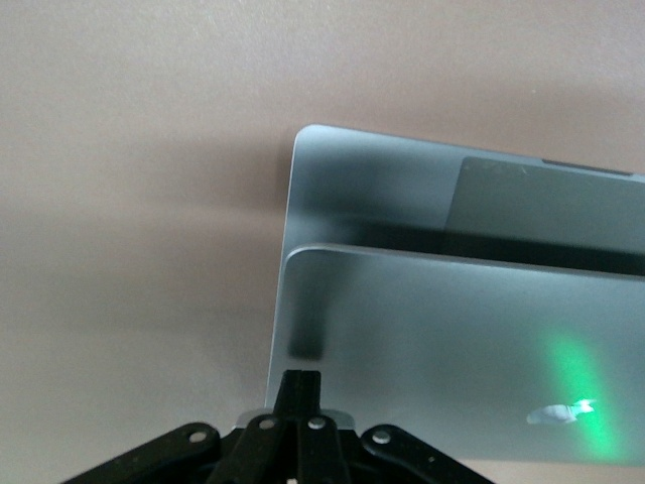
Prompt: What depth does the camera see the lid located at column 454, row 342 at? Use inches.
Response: Maybe 7.1 in.

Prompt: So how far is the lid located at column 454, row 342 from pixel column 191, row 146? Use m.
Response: The distance is about 0.154 m.

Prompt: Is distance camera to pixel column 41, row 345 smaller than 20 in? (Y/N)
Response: Y

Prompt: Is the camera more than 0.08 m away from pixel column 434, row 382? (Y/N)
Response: Y

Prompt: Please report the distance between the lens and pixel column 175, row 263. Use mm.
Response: Roughly 208 mm.

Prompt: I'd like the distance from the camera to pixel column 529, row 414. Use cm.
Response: 22.3 cm.

